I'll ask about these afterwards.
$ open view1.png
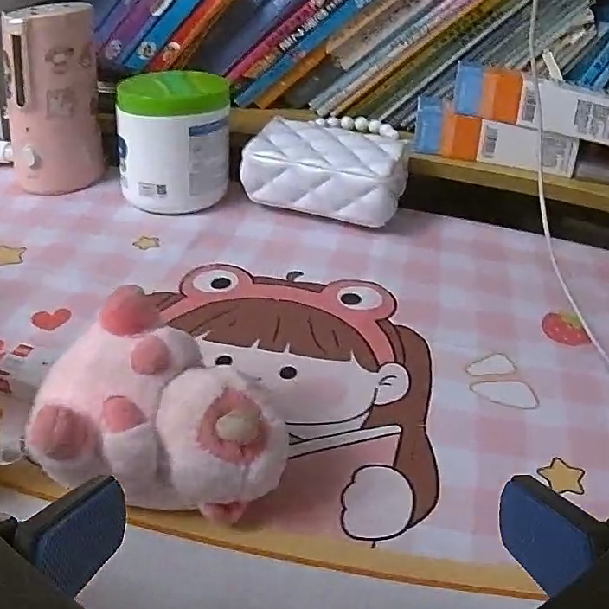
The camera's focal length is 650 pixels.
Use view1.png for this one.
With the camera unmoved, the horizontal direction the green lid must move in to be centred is right.
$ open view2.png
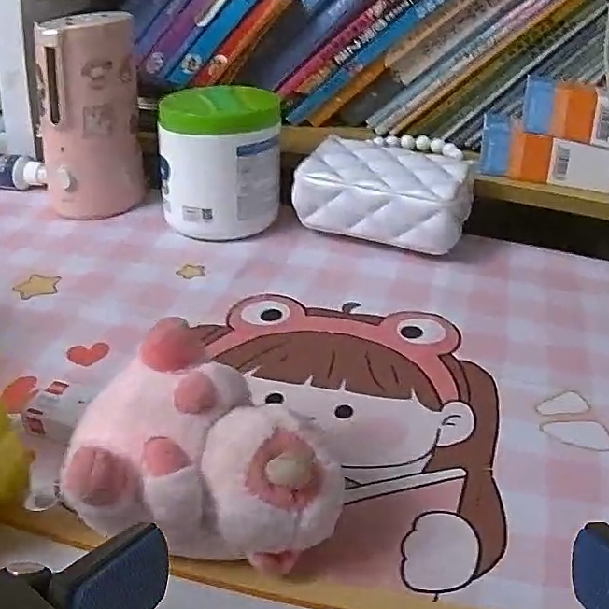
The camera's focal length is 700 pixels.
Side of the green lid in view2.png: left.
